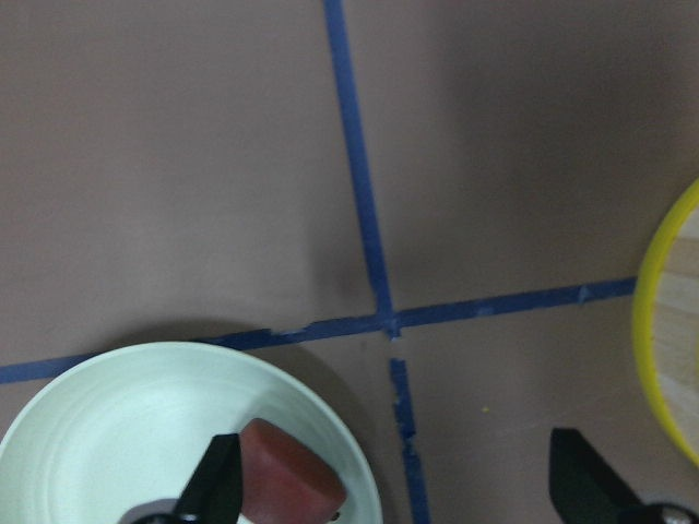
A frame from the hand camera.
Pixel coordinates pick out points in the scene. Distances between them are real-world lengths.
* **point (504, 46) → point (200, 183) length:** 160 millimeters
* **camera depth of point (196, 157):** 245 millimeters
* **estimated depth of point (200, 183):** 247 millimeters
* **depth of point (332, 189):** 247 millimeters
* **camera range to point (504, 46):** 240 millimeters
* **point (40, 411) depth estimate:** 236 millimeters
